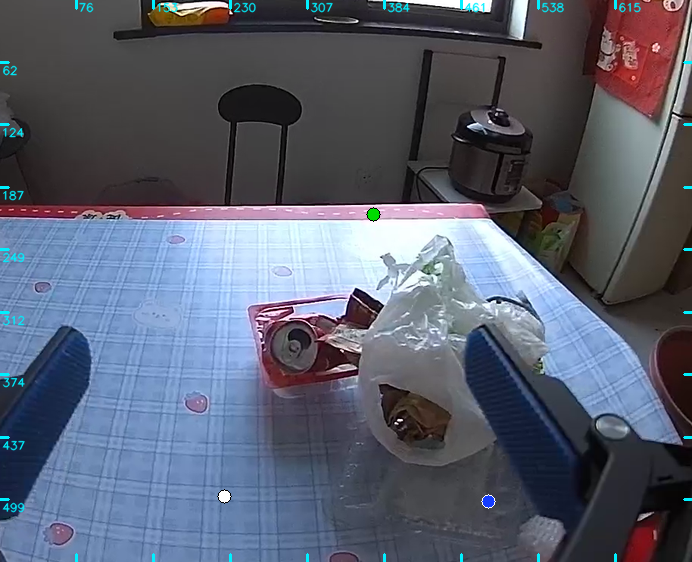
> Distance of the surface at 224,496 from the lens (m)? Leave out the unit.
0.397
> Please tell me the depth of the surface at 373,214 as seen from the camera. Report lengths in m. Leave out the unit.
0.815
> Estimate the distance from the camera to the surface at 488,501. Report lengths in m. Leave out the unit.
0.377
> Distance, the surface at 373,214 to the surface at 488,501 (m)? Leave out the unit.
0.548
